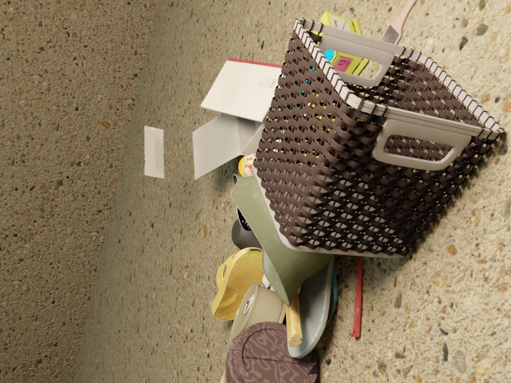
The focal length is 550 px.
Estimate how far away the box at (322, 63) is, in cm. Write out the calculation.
Edges: (297, 18), (359, 103)
Real span parallel to the image plane: about 21.5 cm
Apparent span = sqrt((359 - 297)^2 + (103 - 18)^2) = 105 px
Depth = focal length * real span / apparent span = 550 * 21.5 / 105 = 112.6 cm
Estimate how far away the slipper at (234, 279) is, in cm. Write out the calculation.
Edges: (260, 249), (211, 312)
Real span parallel to the image plane: about 18.9 cm
Apparent span = sqrt((260 - 211)^2 + (312 - 249)^2) = 80 px
Depth = focal length * real span / apparent span = 550 * 18.9 / 80 = 129.9 cm
